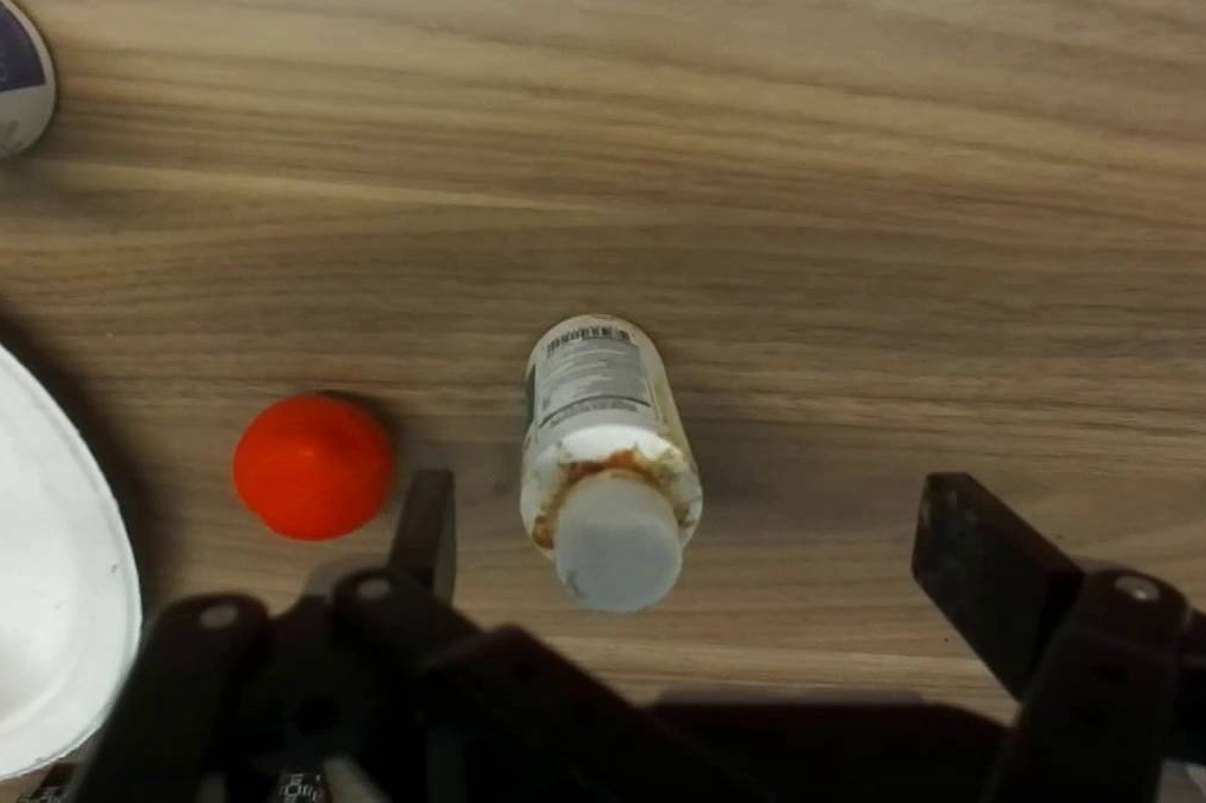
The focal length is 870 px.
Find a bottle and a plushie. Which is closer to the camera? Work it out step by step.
Bottle: at (595, 389), depth ≈ 20.7 cm
Plushie: at (312, 467), depth ≈ 23.2 cm
Comparison: 20.7 < 23.2
Closer to the camera: bottle
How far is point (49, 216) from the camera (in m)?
0.250
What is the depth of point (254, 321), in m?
0.261
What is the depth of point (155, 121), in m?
0.238
